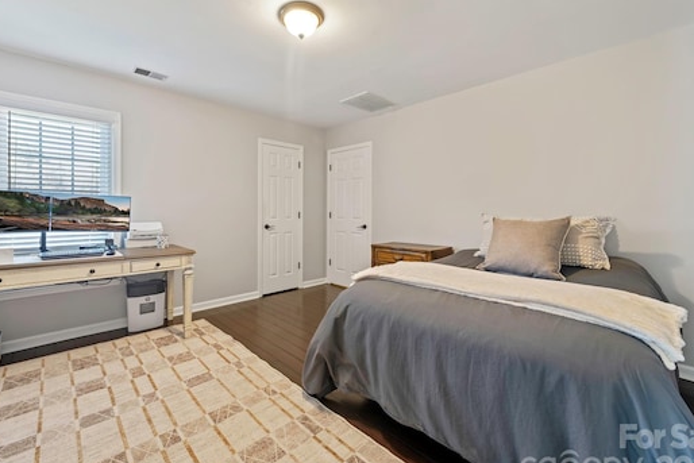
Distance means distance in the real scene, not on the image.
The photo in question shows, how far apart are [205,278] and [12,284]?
174cm

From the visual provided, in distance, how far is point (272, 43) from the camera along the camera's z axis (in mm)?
2329

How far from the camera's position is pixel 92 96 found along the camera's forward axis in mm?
2713

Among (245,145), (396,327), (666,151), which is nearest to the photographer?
(396,327)

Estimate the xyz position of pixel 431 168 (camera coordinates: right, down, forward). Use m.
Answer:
(0.97, -0.76, 3.72)

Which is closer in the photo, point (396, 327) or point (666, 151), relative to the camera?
point (396, 327)

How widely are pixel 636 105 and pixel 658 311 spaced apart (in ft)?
6.20

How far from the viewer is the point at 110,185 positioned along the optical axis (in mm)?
2867

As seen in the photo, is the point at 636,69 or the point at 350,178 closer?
the point at 636,69

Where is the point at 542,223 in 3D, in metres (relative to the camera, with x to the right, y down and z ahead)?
(1.39, -0.07, 2.36)

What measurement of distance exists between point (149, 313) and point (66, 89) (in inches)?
85.5

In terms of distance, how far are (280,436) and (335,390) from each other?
0.51 metres

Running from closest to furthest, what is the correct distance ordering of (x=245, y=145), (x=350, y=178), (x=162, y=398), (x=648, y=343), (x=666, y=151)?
(x=648, y=343) < (x=162, y=398) < (x=666, y=151) < (x=245, y=145) < (x=350, y=178)

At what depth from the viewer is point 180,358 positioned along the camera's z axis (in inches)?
94.9

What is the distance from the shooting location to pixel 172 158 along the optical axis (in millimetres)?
3236

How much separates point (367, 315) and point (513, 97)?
8.66 ft

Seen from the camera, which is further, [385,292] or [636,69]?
[636,69]

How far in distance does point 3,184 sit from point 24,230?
55 centimetres

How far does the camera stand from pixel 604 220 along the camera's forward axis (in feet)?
8.35

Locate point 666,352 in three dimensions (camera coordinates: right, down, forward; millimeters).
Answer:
(1099, 415, 1194)

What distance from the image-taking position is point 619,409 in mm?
1069

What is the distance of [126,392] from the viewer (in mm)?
1970

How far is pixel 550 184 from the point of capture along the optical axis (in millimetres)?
2919
